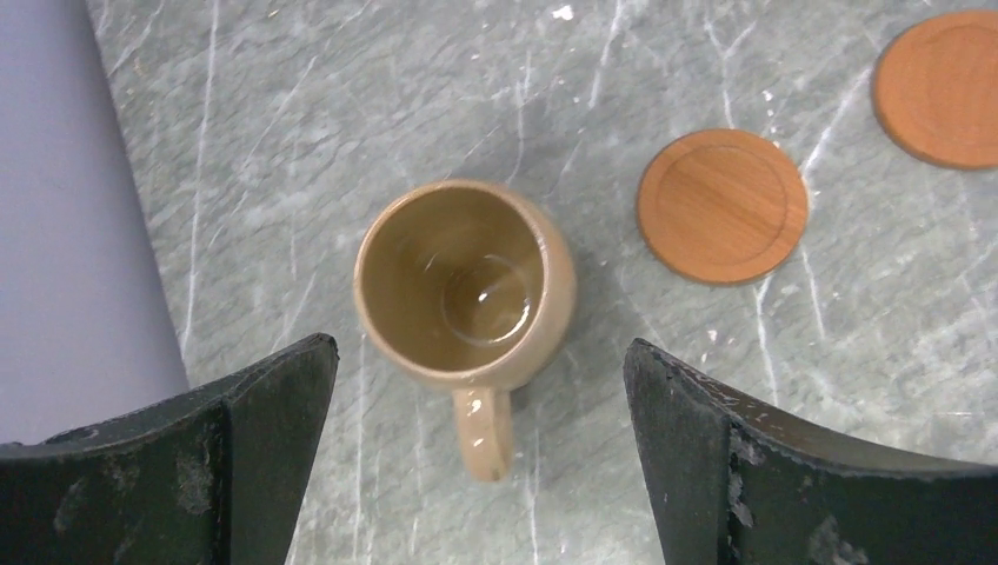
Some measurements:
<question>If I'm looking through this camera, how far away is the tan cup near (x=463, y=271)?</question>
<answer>296 millimetres</answer>
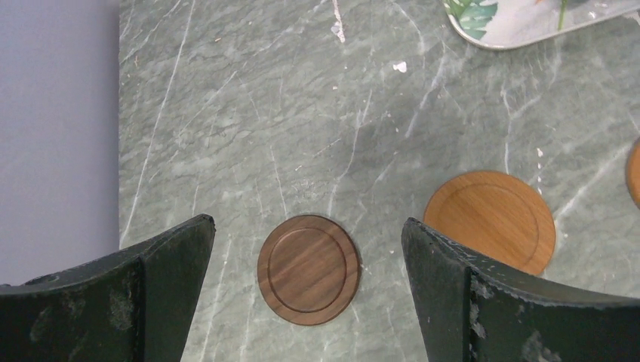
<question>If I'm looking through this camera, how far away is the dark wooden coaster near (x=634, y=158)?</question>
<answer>226 millimetres</answer>
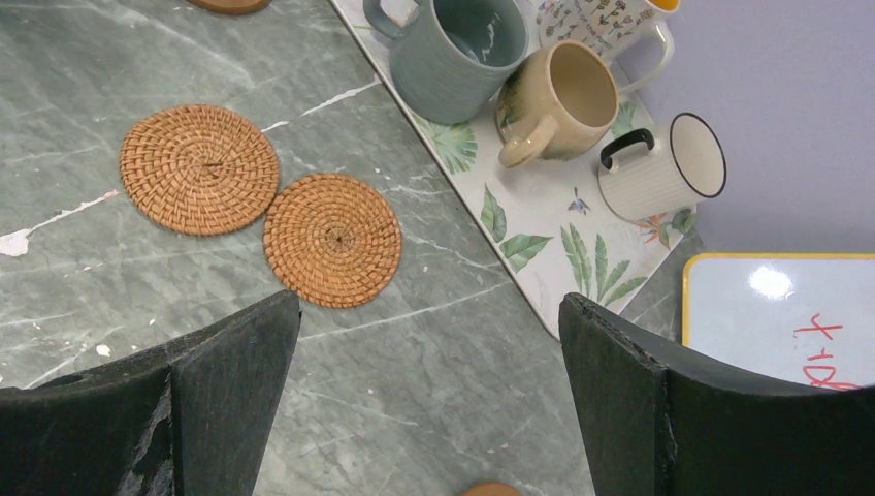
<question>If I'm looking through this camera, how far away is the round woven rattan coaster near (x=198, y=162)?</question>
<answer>312 millimetres</answer>
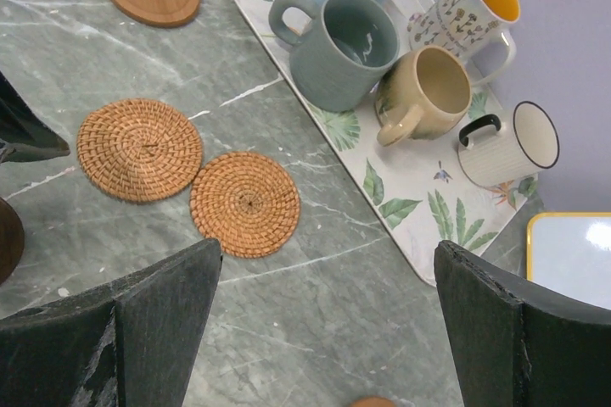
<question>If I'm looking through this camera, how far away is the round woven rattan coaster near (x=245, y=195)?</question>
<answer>360 millimetres</answer>
